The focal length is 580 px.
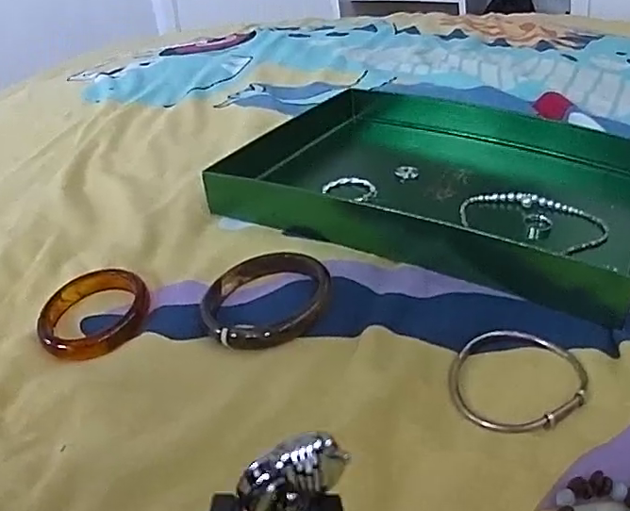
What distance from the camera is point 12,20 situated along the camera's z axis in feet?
6.291

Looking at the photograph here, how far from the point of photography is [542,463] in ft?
0.731

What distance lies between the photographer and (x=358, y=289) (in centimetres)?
33.3

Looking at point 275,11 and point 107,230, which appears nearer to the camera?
point 107,230

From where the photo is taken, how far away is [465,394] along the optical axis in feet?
0.875

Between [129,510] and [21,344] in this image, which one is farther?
[21,344]

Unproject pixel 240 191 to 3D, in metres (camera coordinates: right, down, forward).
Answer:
(-0.052, -0.046, 0.409)

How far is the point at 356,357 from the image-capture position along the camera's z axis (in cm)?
28.7

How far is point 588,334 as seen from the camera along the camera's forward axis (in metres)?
0.290

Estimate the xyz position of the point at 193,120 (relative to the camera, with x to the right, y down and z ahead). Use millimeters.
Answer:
(-133, -155, 631)

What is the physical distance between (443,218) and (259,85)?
40.8 centimetres

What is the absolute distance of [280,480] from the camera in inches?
4.07

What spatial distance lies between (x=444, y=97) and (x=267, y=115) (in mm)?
191

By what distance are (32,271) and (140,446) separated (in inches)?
8.60

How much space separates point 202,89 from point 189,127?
0.534 ft

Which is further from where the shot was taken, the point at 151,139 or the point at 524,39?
the point at 524,39

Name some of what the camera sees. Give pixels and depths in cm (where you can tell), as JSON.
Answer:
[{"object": "silver wristwatch", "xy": [295, 461], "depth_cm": 10.7}, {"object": "green tray", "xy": [377, 231], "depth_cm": 35.7}, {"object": "thin metal bangle", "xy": [511, 424]}]

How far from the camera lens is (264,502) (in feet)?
0.339
